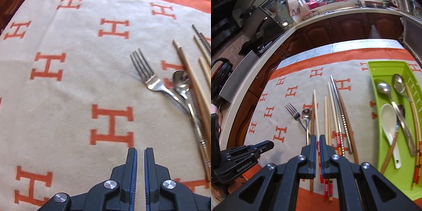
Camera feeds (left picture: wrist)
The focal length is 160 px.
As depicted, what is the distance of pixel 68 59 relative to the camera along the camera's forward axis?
208 mm

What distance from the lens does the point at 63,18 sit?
0.243 m

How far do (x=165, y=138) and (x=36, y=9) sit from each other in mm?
318

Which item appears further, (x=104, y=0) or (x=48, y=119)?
(x=104, y=0)

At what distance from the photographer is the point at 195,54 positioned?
8.40 inches

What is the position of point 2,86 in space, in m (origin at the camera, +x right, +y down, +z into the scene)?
(-0.147, -0.026, 0.196)

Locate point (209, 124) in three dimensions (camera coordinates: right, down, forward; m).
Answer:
(0.127, 0.023, 0.170)

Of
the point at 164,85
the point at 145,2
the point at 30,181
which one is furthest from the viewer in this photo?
the point at 145,2

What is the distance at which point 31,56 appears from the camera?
0.213m

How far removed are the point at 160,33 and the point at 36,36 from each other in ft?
0.639

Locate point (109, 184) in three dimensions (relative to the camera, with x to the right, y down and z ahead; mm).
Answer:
(0, 42, 81)

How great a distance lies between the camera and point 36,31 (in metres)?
0.232

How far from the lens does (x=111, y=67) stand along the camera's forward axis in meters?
0.202

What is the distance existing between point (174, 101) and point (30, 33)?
24.6 cm

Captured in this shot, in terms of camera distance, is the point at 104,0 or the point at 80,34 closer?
the point at 80,34

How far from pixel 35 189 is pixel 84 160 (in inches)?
2.64

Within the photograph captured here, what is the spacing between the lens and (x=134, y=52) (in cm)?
21.1

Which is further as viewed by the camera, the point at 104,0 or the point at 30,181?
the point at 104,0

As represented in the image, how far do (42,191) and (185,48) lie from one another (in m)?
0.270

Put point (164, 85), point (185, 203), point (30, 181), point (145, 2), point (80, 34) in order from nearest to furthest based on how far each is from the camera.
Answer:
point (185, 203)
point (30, 181)
point (164, 85)
point (80, 34)
point (145, 2)

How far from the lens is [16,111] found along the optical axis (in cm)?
18.2

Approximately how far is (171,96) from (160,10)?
17.8cm

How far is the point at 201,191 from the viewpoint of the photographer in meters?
0.141
